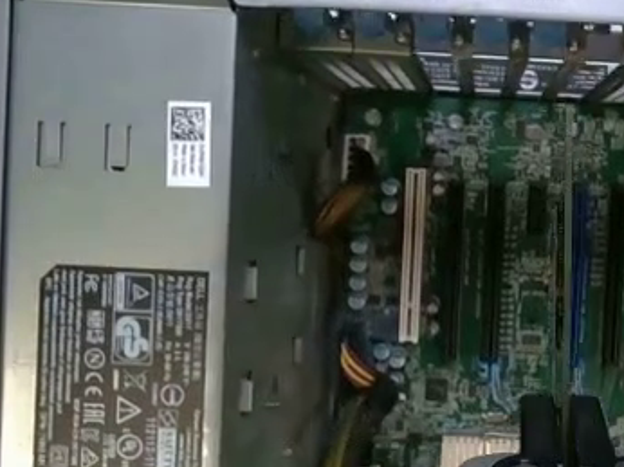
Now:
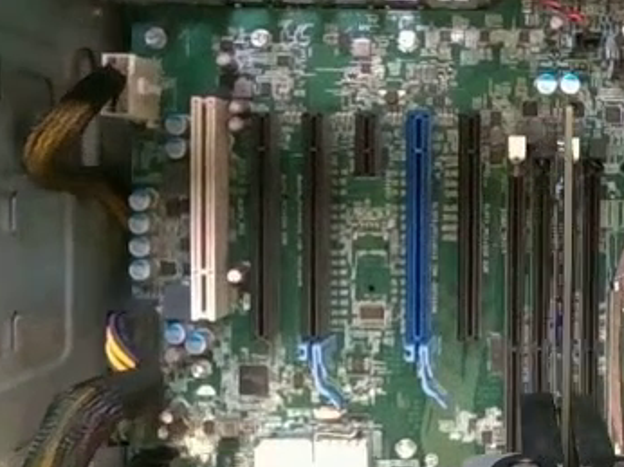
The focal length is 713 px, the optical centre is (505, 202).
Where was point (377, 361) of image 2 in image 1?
[534, 378]
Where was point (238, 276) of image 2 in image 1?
[436, 309]
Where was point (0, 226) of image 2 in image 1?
[294, 271]
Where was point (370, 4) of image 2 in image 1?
[542, 98]
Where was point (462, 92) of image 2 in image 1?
[611, 170]
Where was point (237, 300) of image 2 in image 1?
[426, 326]
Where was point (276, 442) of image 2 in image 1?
[454, 439]
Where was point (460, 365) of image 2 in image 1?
[599, 383]
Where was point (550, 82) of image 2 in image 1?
out of view
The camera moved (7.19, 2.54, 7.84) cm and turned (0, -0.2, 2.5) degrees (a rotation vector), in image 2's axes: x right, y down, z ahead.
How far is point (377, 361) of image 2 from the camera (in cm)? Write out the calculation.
Match in image 1: (534, 378)
Lens distortion: small
With the camera's turn undone = (534, 378) rotated by (0, 0.2, -2.5) degrees = (544, 377)
Disparity in x = 544 - 377 = 167 px
Pixels from centre = 544 - 505 = 39 px
Depth = (focal length * move right - pixels from centre * move ahead) / disparity = (713 * 7.19 - 39 * 7.84) / 167 = (5126.47 - 305.76) / 167 = 4820.71 / 167 = 28.9 cm
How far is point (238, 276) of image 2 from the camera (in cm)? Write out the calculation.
Match in image 1: (436, 309)
Lens distortion: small
With the camera's turn undone = (436, 309) rotated by (0, 0.2, -2.5) degrees = (443, 312)
Disparity in x = 443 - 238 = 205 px
Pixels from centre = 443 - 505 = -62 px
Depth = (focal length * move right - pixels from centre * move ahead) / disparity = (713 * 7.19 - (-62) * 7.84) / 205 = (5126.47 - (-486.08)) / 205 = 5612.55 / 205 = 27.4 cm
